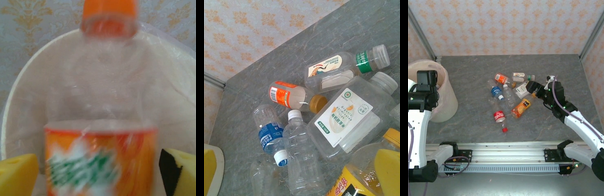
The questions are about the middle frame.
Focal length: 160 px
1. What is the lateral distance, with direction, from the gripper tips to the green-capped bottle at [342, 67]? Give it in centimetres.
right: 8.8 centimetres
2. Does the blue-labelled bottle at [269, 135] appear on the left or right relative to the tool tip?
left
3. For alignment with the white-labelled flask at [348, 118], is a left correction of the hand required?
no
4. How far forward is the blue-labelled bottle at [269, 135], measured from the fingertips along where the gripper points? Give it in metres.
0.206 metres
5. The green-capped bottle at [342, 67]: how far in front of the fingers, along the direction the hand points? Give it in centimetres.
22.3 centimetres
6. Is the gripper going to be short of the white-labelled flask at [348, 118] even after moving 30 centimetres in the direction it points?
no
